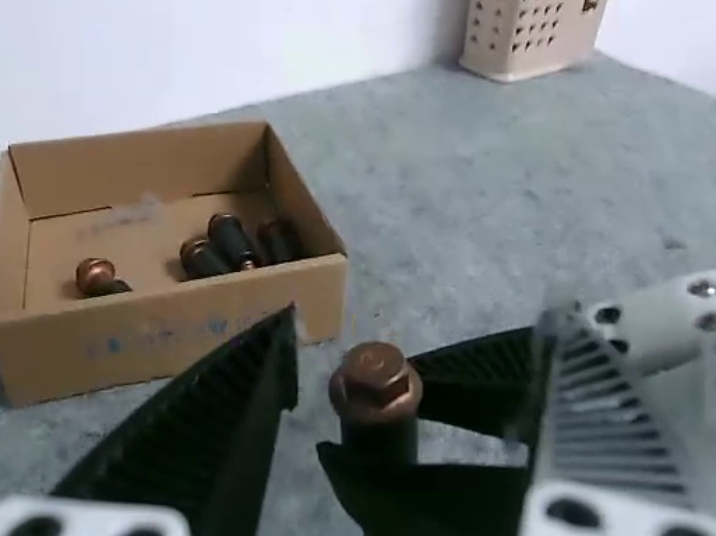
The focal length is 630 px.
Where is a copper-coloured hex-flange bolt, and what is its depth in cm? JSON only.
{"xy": [200, 260], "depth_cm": 34.1}
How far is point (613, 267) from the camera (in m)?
0.36
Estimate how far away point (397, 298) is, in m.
0.33
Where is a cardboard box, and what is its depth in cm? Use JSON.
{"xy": [120, 197], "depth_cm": 39.9}
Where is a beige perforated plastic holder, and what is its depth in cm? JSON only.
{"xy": [542, 0], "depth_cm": 60.5}
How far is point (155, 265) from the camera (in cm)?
35.5
